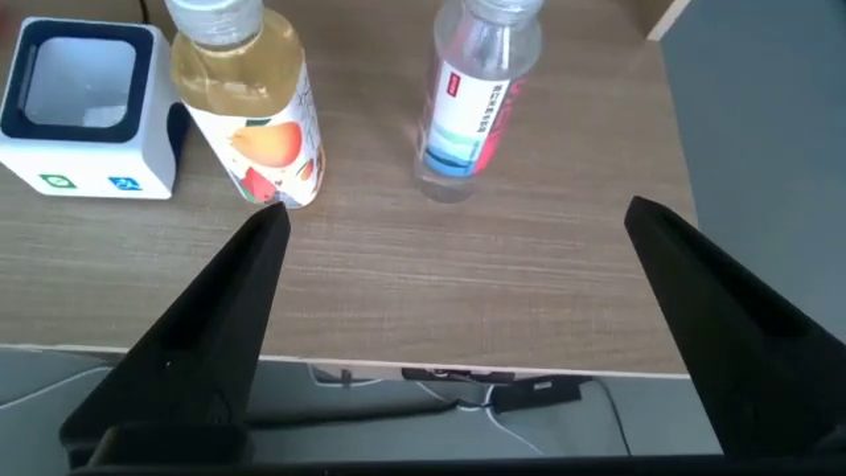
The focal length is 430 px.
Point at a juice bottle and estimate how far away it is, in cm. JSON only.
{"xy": [251, 113], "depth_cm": 22.0}
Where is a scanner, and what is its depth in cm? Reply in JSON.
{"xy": [86, 106], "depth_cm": 28.7}
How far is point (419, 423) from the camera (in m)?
1.00
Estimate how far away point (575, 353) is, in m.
0.31
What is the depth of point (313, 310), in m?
0.31
